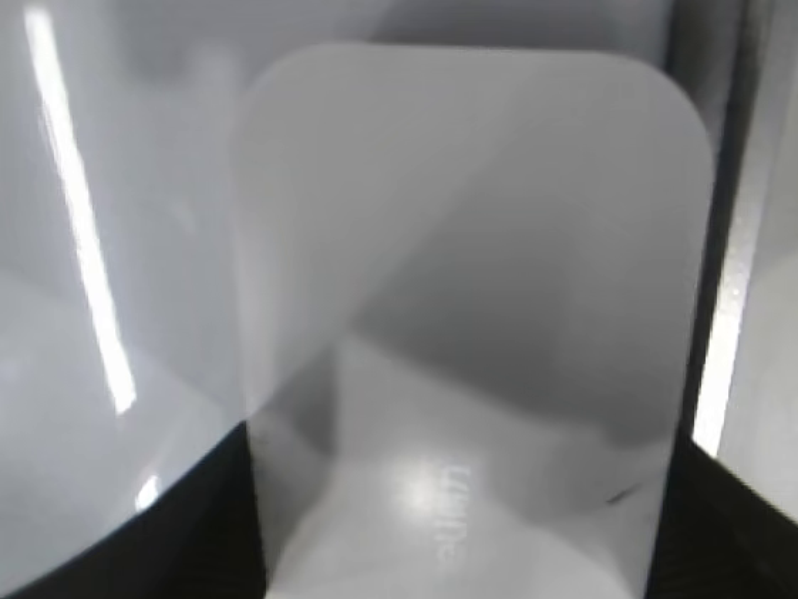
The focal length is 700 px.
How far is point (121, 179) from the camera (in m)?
0.126
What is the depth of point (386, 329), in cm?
9.7
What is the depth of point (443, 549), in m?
0.111
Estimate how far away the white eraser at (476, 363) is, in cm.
9.9
